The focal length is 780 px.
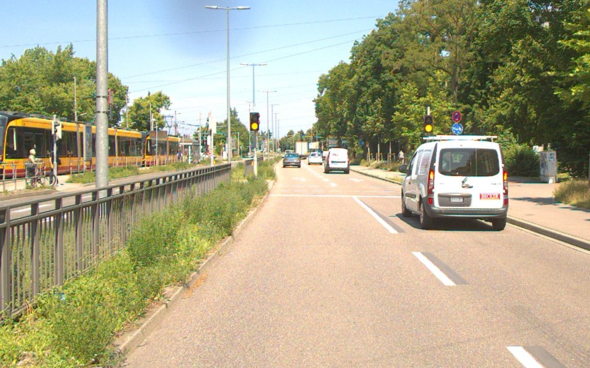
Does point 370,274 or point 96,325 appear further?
point 370,274

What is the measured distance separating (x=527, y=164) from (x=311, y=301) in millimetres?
36752

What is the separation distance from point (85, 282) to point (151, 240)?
1.16 meters

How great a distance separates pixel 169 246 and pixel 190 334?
108 inches

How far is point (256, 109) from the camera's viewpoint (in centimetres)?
3307

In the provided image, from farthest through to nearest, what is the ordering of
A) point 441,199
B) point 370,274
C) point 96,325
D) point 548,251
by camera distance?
point 441,199, point 548,251, point 370,274, point 96,325

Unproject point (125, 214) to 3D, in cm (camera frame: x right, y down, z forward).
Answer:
(-224, 38, 1040)

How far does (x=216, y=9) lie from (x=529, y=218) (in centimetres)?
2703

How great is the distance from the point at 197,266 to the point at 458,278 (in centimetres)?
319

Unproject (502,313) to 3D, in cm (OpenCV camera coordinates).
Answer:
(198, 118, 733)

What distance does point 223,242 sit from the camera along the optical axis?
12.4m

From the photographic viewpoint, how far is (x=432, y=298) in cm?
800

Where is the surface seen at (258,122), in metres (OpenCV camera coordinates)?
(-1.51, -2.47, 32.89)

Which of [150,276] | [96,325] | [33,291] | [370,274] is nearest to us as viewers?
[96,325]

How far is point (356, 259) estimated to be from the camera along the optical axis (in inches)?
441

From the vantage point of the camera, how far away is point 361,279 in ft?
30.7

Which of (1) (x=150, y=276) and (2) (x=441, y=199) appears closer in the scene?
(1) (x=150, y=276)

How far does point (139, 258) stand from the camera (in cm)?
871

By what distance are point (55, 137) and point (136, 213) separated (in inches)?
1097

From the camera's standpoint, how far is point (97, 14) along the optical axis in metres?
10.6

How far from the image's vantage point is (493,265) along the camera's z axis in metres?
10.5

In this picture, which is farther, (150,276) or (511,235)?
(511,235)

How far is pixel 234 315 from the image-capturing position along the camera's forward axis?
739cm
